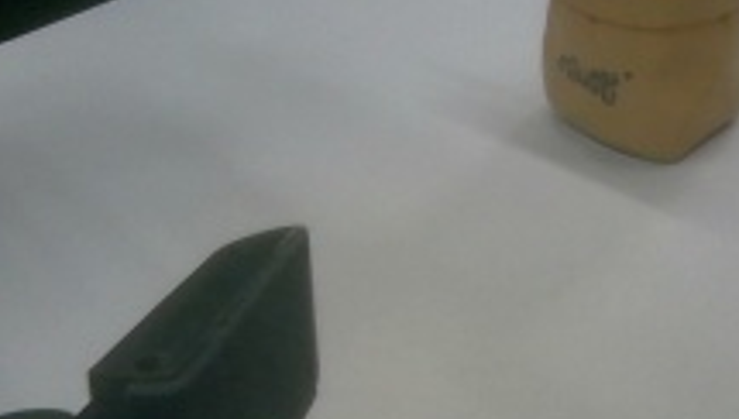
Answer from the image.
<question>Compared to pixel <641, 190>, how much farther from the lens is pixel <118, 15>, in centimeters?</question>
<answer>Along the optical axis, pixel <118, 15> is offset behind pixel <641, 190> by 24.7 cm.</answer>
<question>delta depth pixel <579, 149> vs pixel <637, 63>, in centimeters?</question>
<answer>The additional distance from the camera to pixel <579, 149>, beyond pixel <637, 63>, is 4.4 cm.</answer>
<question>the camera and pixel <641, 108> less than 10 cm apart? Answer yes or no.</question>
<answer>no</answer>
<question>is pixel <342, 266> closer than 20 cm to the camera
Answer yes or no.</question>
<answer>no</answer>
<question>How far do you reckon pixel <118, 15> is from pixel <637, 63>, in centimeters?</question>
<answer>The distance from pixel <118, 15> to pixel <637, 63> is 37.1 cm.</answer>
<question>How far does pixel <1, 108> lie from the point of view of this shot, in centimeters?</question>
<answer>Pixel <1, 108> is at a depth of 44.3 cm.</answer>
